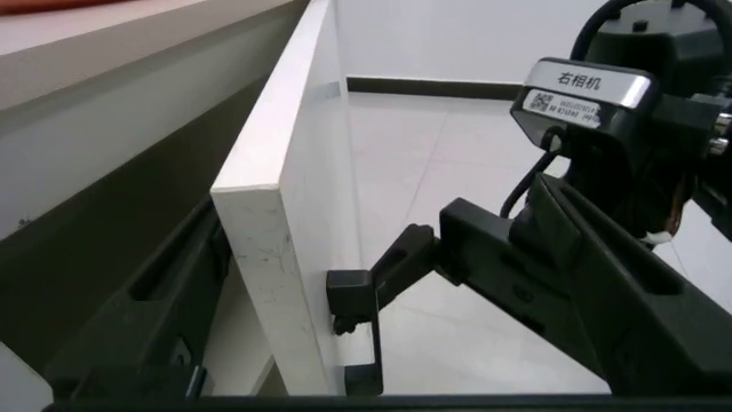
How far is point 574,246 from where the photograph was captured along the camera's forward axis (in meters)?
0.103

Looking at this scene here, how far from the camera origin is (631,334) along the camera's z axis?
8.2cm

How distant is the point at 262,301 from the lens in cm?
12.0

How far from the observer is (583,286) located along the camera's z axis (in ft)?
0.327

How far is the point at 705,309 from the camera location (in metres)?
0.076
